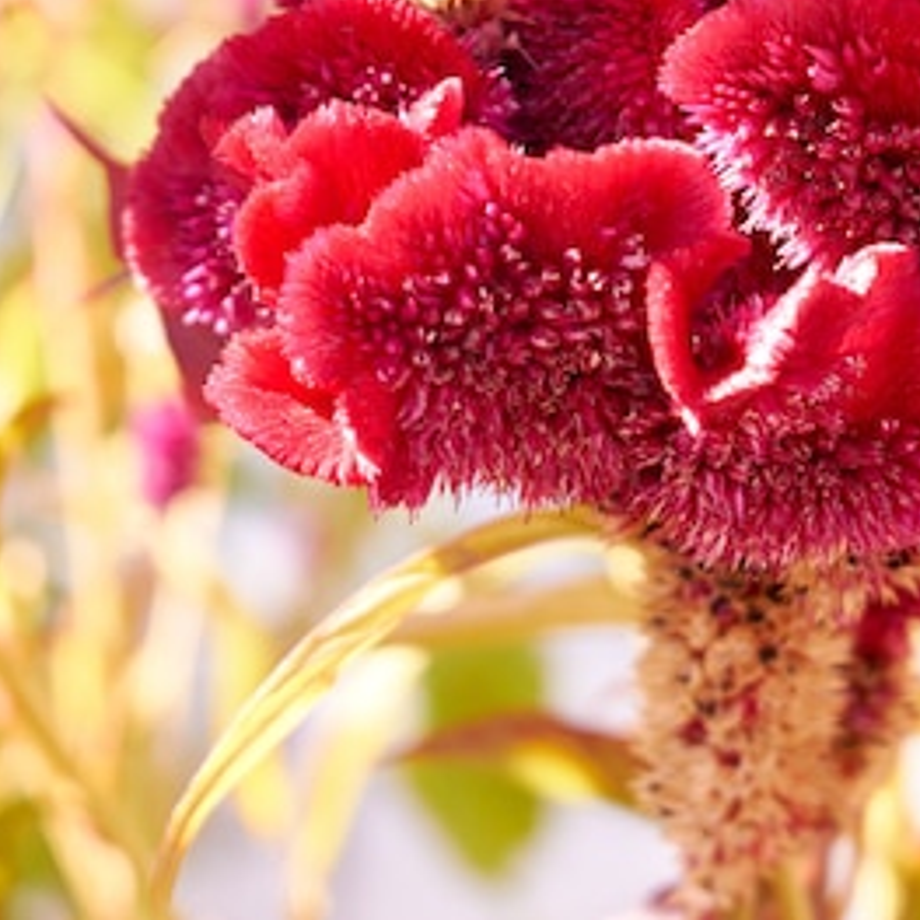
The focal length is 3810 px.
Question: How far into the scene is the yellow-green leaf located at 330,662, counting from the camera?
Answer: Looking through the camera, the yellow-green leaf located at 330,662 is about 27.7 centimetres away.

